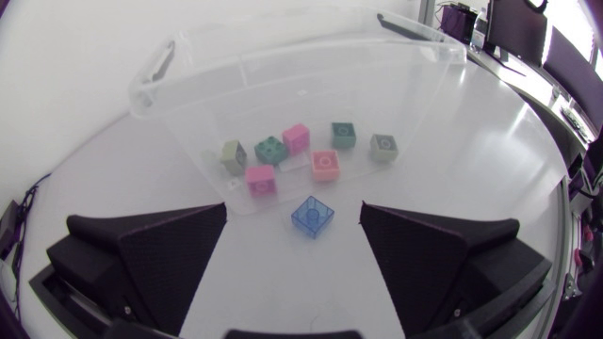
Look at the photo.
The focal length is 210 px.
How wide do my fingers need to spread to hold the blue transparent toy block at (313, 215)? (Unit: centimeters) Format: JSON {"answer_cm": 3.2}
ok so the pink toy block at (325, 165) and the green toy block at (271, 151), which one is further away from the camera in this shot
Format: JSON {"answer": "pink toy block"}
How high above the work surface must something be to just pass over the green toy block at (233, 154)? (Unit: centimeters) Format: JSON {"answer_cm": 11.5}
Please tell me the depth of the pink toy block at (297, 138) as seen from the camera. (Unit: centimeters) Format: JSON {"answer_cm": 16.5}
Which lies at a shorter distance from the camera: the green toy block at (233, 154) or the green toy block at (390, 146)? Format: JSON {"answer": "green toy block at (233, 154)"}
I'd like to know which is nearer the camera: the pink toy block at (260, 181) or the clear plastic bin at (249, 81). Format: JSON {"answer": "clear plastic bin"}
